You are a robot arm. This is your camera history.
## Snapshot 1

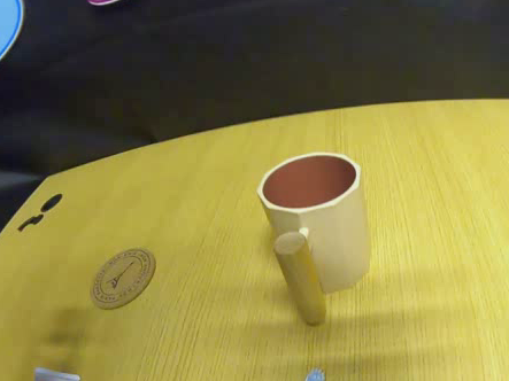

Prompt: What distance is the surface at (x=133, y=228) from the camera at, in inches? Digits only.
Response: 20

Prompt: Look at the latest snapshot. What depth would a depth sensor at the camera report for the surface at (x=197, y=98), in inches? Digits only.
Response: 23

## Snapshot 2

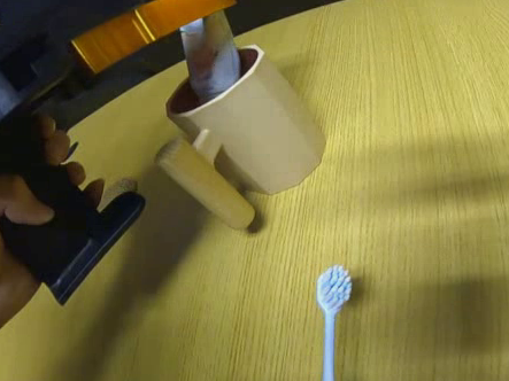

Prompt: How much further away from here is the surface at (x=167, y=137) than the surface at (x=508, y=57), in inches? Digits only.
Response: 9

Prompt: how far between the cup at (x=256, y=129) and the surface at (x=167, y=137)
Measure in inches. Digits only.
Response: 11

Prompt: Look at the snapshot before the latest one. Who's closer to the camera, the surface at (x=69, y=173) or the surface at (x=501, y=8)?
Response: surface at (x=501, y=8)

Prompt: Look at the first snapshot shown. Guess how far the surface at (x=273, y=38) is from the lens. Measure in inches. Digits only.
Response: 19

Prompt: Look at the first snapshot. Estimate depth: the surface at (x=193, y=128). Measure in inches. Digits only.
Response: 26

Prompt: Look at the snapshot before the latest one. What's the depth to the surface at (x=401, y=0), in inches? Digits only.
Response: 16

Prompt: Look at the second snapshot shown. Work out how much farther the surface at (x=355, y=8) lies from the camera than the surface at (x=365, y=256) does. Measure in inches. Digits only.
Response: 9

